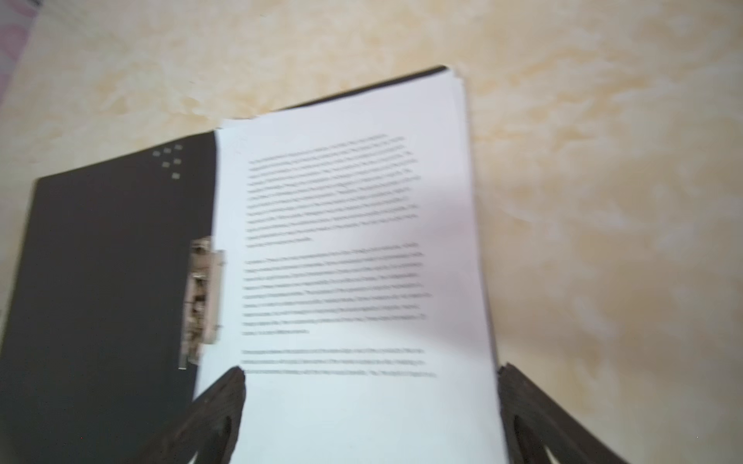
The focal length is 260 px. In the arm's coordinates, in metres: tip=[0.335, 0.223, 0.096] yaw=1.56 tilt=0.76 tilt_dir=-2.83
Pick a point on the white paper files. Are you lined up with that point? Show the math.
White paper files: at (341, 201)
Going straight down, the gripper lands at: (403, 344)
Error right in the image ≈ -0.045 m
Error up in the image ≈ 0.100 m
Image right, in the arm's axes = (cos(yaw), sin(yaw)) = (cos(1.56), sin(1.56)) = (0.011, 1.000)
Image up, in the arm's axes = (-sin(yaw), cos(yaw)) = (-1.000, 0.011)
Move = error right × image right + error up × image up = -0.045 × (0.011, 1.000) + 0.100 × (-1.000, 0.011) = (-0.100, -0.044) m
Target = tip + move = (0.335, 0.223) + (-0.100, -0.044) = (0.235, 0.179) m
Length of the move = √((-0.100)² + (-0.044)²) = 0.109 m
Lined up (within 0.02 m)? 0.109 ≥ 0.02, so no
